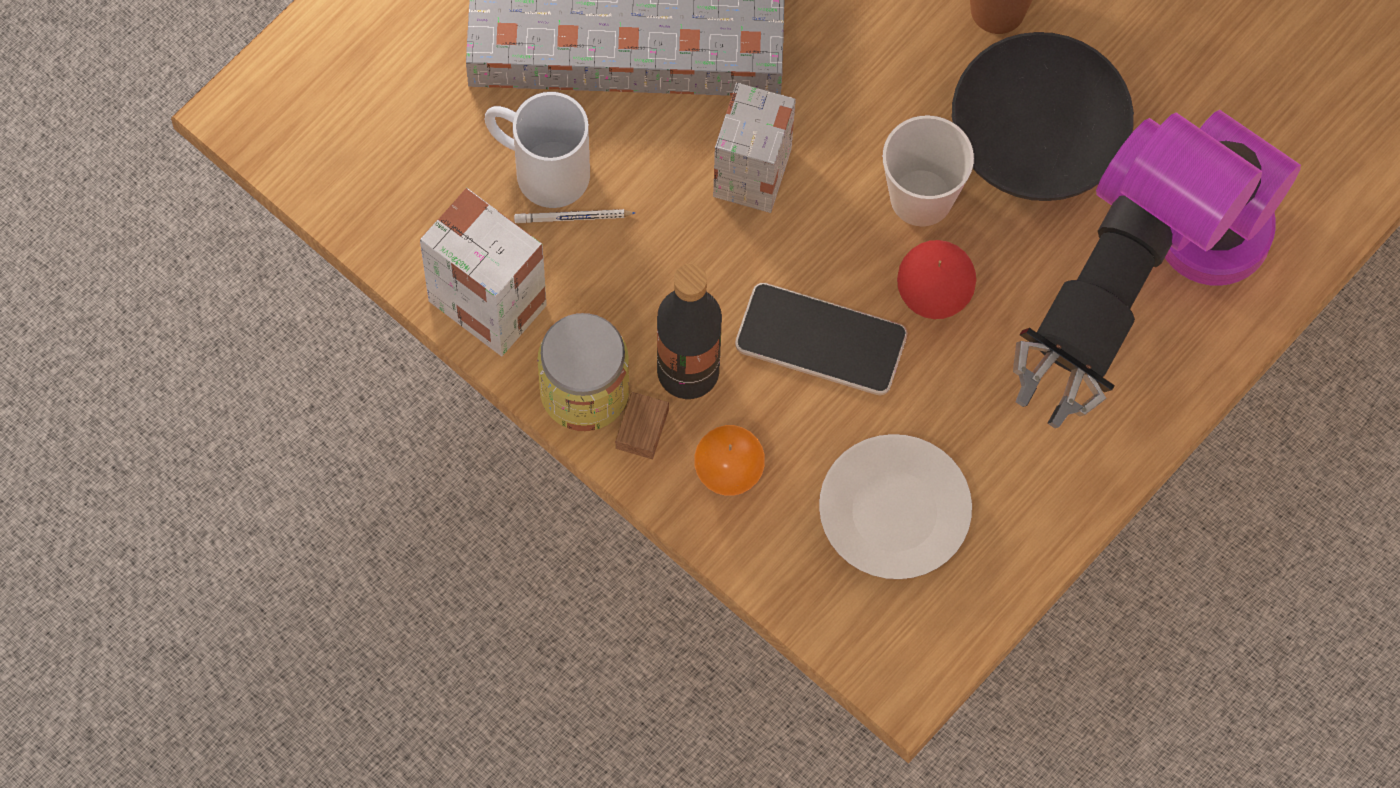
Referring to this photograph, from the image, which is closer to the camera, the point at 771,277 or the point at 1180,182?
the point at 1180,182

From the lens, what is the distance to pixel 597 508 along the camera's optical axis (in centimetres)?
433.4

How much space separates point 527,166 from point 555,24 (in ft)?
0.546

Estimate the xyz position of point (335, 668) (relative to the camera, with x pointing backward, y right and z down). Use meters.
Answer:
(-4.266, -0.400, 0.301)

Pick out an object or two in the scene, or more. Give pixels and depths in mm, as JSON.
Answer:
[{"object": "box", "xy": [753, 147], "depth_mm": 3677}, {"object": "mug", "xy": [547, 147], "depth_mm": 3799}]

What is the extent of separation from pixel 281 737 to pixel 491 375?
2.291ft

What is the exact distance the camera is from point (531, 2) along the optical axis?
3797 mm

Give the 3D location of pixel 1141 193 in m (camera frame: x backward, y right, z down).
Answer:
(-3.424, 0.389, -0.177)

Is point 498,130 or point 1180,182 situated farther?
point 498,130

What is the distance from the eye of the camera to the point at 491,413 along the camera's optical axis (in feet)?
14.343

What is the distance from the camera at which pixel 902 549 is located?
3.659 m

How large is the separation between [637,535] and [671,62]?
729 mm

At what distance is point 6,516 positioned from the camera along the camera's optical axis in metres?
4.323

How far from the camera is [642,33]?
378.7 centimetres

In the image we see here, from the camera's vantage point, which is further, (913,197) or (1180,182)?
(913,197)

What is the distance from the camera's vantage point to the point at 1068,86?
382.0 centimetres

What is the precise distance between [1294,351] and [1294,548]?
23.5 cm

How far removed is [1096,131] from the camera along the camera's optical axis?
3805mm
